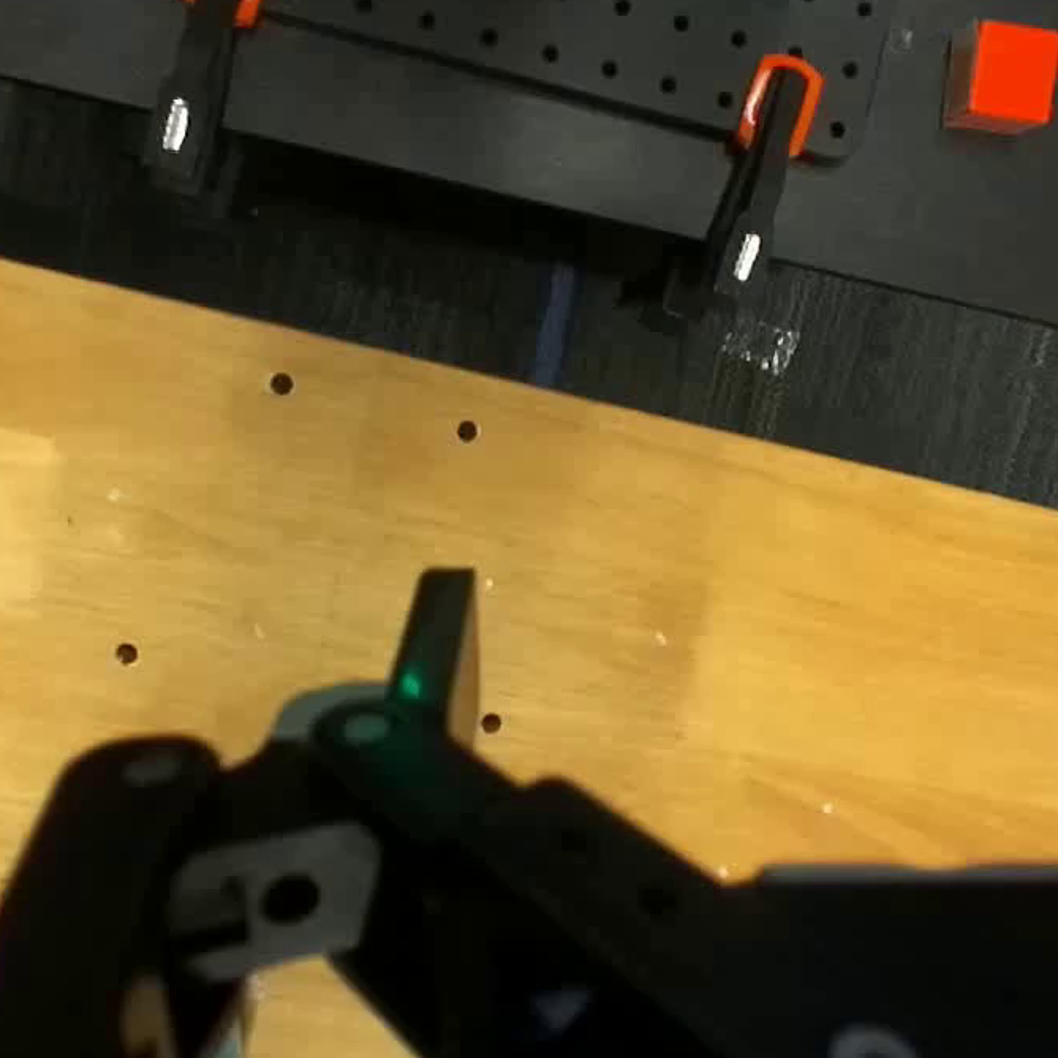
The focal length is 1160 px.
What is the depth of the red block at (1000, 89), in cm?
47.7
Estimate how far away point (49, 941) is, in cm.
8.5
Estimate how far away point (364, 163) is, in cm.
49.7
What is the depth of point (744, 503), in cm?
53.1
